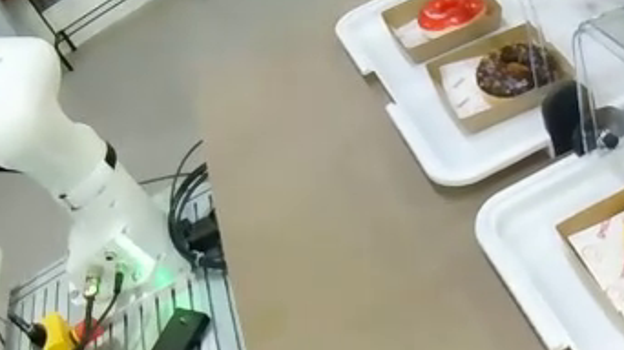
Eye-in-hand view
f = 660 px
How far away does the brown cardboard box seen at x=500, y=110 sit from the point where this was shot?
The brown cardboard box seen at x=500, y=110 is at a depth of 70.3 cm.
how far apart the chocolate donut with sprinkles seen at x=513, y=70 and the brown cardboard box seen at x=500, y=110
A straight line from the chocolate donut with sprinkles seen at x=513, y=70 to the brown cardboard box seen at x=500, y=110 would be 6.1 cm long.
